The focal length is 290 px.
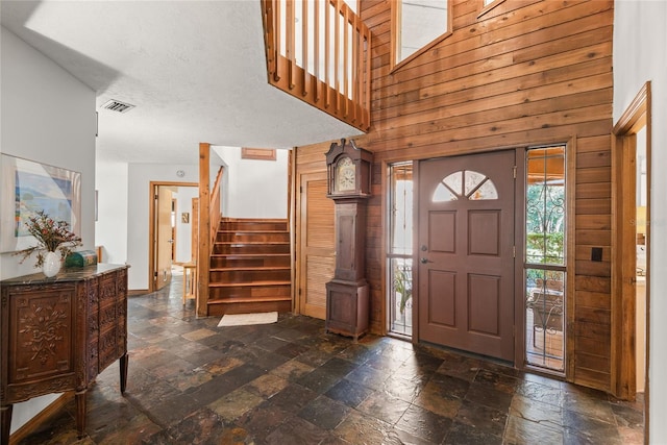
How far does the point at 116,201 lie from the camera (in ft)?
17.2

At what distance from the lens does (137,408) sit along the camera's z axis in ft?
6.72

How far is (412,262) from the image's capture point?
320 cm

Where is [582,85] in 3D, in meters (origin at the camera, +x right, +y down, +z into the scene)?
(1.98, -1.09, 2.34)

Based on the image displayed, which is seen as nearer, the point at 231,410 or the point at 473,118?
the point at 231,410

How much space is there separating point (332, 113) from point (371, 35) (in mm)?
1344

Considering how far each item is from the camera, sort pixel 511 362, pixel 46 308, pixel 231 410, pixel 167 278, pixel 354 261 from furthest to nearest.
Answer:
pixel 167 278 → pixel 354 261 → pixel 511 362 → pixel 231 410 → pixel 46 308

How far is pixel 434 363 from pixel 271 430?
1.58 m

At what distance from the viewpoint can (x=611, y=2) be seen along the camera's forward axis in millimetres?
2230

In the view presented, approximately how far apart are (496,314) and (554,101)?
1.90 m

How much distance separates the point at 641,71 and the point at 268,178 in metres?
5.72

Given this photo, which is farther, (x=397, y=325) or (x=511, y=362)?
(x=397, y=325)

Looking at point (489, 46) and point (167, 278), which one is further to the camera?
point (167, 278)

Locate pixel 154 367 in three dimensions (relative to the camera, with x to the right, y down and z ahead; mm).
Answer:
(-1593, 1291, 2617)

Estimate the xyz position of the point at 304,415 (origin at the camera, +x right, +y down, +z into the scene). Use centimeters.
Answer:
(-19, 130, 198)

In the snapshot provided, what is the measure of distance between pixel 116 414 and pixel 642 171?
4982mm

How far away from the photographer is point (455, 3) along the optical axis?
2.93 meters

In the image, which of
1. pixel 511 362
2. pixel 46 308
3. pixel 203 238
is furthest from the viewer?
pixel 203 238

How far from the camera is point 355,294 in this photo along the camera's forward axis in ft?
10.6

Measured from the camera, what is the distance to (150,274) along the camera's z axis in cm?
525

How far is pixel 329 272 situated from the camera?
392 centimetres

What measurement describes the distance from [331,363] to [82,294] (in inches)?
77.7

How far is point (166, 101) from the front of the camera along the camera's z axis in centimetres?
267
